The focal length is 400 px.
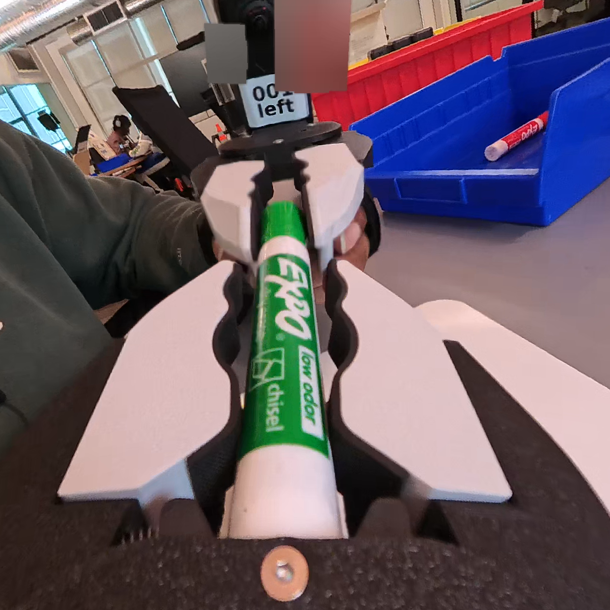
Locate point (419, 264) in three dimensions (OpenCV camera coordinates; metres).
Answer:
(0.095, -0.035, 0.341)

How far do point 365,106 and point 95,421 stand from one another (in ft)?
2.639

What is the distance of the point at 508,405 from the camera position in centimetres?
8.0

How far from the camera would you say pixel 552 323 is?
23.9 centimetres

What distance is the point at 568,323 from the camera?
235 mm

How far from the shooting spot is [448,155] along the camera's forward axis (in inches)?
20.20

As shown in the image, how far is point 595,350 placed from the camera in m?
0.213

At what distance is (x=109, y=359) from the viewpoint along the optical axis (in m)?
0.086

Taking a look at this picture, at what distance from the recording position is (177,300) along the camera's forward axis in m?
0.106

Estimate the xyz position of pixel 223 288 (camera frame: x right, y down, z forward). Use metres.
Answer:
(-0.024, -0.005, 0.112)

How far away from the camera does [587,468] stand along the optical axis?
16.6 cm

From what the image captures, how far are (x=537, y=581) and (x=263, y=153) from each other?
0.207 meters

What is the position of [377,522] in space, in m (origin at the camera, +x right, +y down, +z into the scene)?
(0.010, 0.031, 0.059)

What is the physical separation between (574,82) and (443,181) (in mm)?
109

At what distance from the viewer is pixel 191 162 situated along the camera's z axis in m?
1.029
